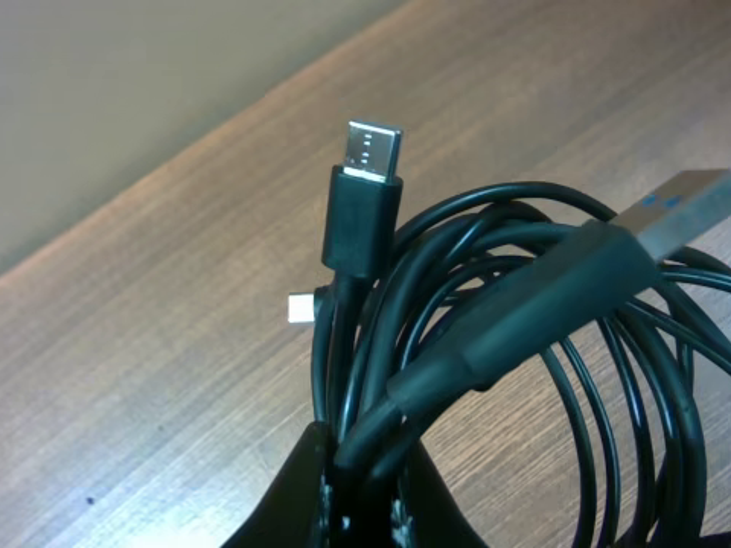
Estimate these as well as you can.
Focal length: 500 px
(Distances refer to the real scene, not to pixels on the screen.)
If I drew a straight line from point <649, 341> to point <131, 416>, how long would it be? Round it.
38cm
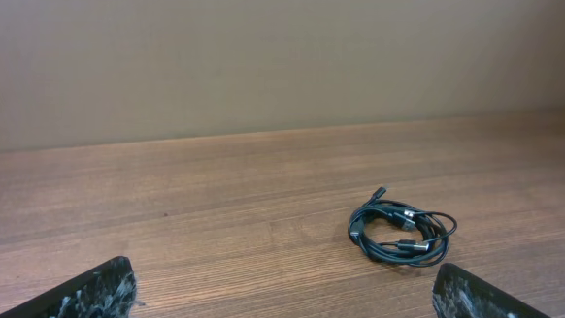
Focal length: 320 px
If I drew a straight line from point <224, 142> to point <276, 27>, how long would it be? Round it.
23cm
